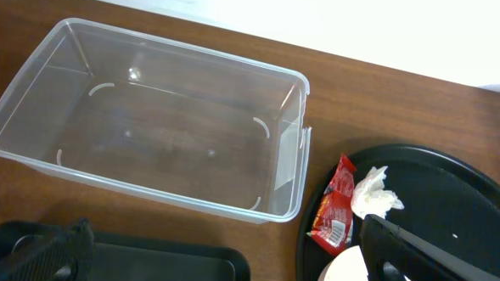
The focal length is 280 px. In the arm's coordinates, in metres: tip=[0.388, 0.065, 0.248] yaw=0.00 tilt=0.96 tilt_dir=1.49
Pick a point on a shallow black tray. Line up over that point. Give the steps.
Shallow black tray: pixel (447, 193)
Going straight down, the gripper lands at: (202, 267)
Error right in the image ≈ 0.356 m
Error up in the image ≈ 0.101 m
Image right, in the arm's axes = (cos(yaw), sin(yaw)) = (cos(0.00), sin(0.00)) = (1.000, 0.000)
Image up, in the arm's axes = (-sin(yaw), cos(yaw)) = (0.000, 1.000)
Move = error right × image right + error up × image up = 0.356 × (1.000, 0.000) + 0.101 × (0.000, 1.000) = (0.356, 0.101) m
Goal = tip + move = (0.388, 0.065) + (0.356, 0.101) = (0.744, 0.166) m
Distance to move = √(0.356² + 0.101²) = 0.370 m
Lined up to begin with (within 0.02 m)? 0.370 ≥ 0.02, so no
